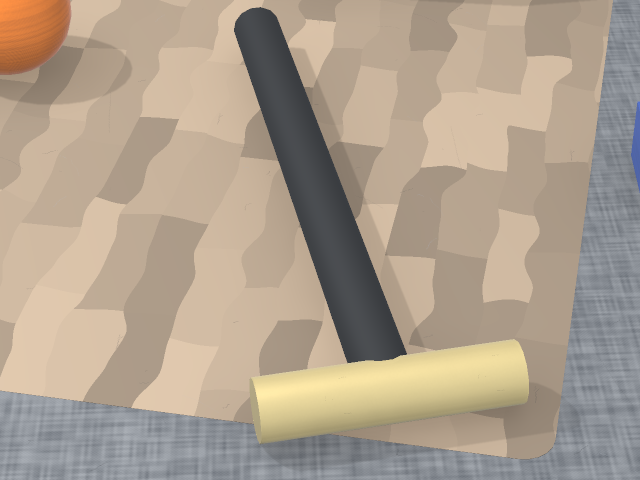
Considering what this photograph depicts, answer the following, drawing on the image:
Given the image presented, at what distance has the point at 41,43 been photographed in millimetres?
896

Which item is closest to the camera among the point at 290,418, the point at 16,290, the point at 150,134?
the point at 290,418

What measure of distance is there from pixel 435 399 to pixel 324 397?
0.045 m

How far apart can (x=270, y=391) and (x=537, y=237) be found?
7.20 inches

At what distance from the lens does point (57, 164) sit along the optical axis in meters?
0.856

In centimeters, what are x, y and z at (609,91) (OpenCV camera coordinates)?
(15.2, -7.8, 90.7)

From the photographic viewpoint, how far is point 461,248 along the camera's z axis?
79.8 cm

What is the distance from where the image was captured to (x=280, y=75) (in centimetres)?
87.3

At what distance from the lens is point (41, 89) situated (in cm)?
91.2

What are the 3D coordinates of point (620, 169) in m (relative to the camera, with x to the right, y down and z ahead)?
(0.148, -0.035, 0.849)

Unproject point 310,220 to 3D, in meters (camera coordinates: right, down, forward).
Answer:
(-0.004, -0.009, 0.781)

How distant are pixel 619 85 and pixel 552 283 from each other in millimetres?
177

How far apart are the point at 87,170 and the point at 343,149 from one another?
0.128 metres

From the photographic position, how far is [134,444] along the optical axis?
0.696m

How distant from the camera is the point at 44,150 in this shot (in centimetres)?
86.6

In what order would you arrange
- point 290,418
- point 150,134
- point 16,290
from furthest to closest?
point 150,134
point 16,290
point 290,418

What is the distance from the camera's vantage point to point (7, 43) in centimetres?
88.8

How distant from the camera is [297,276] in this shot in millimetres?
782

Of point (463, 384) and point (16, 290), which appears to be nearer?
point (463, 384)

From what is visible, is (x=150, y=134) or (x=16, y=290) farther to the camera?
(x=150, y=134)

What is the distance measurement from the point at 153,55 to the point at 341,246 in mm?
231

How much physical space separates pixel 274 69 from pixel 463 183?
116 millimetres
